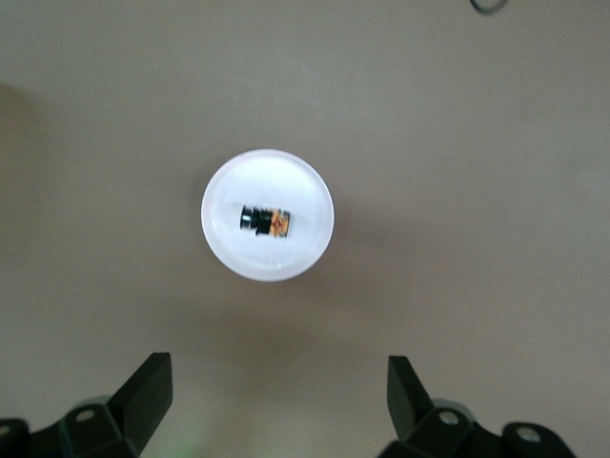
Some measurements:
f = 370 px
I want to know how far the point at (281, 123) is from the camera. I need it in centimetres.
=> 49.8 centimetres
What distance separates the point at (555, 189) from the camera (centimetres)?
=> 51.5 centimetres
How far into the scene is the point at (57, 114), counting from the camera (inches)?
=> 19.5 inches
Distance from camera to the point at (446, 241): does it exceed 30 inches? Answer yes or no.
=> No
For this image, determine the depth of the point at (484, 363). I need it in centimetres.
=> 57.0 centimetres
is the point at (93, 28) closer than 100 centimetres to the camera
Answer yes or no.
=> Yes
